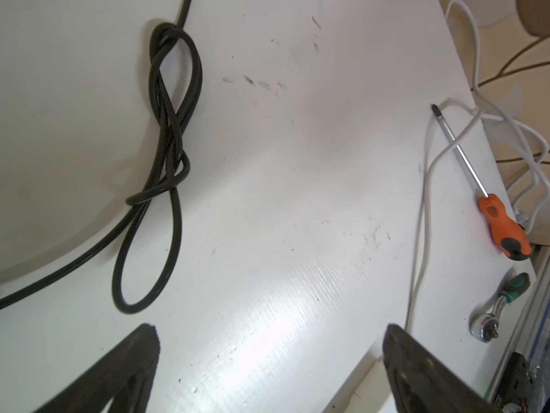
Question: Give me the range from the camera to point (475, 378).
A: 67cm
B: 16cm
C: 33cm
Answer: C

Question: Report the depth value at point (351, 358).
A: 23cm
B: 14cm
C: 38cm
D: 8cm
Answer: A

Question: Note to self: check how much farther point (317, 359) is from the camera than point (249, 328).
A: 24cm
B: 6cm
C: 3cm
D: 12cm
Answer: C

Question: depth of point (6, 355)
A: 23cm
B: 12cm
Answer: B

